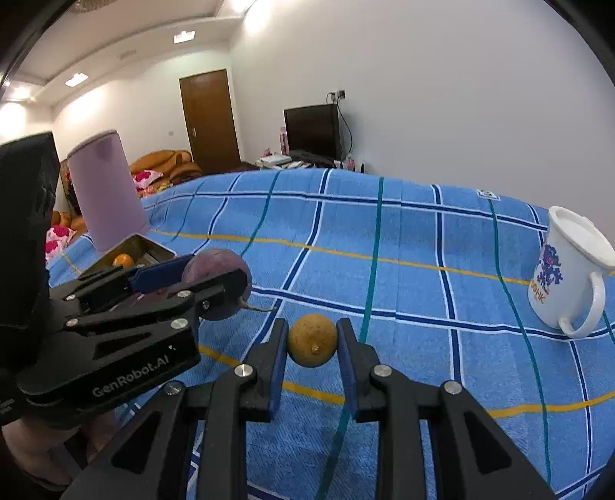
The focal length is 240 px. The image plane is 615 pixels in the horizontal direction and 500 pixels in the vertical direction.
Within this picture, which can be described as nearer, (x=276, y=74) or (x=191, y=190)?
(x=191, y=190)

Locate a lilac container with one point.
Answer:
(108, 192)

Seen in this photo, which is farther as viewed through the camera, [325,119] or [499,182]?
[325,119]

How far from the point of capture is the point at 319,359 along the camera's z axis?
10.5 cm

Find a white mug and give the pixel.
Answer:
[569, 281]

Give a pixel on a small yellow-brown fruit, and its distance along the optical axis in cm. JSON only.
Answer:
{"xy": [312, 339], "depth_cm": 10.5}

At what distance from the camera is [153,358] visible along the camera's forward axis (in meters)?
0.065

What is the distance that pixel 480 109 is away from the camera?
70.4 cm

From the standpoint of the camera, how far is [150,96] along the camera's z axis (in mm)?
2582

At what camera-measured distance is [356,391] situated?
0.232ft

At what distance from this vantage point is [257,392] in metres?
0.071

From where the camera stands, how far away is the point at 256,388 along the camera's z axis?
0.238 ft

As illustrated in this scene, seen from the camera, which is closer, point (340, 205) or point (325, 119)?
point (340, 205)

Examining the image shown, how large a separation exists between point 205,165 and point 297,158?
2665 millimetres

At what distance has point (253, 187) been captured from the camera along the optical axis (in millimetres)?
344

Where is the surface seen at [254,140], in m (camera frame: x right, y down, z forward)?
(-0.862, -1.933, 3.227)

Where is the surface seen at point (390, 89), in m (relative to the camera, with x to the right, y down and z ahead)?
(0.488, -1.060, 1.078)

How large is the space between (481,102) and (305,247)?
1.165 m

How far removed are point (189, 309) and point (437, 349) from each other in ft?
0.548

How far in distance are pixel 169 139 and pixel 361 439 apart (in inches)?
182.00

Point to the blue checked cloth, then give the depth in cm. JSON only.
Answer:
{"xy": [404, 292], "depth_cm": 20.6}
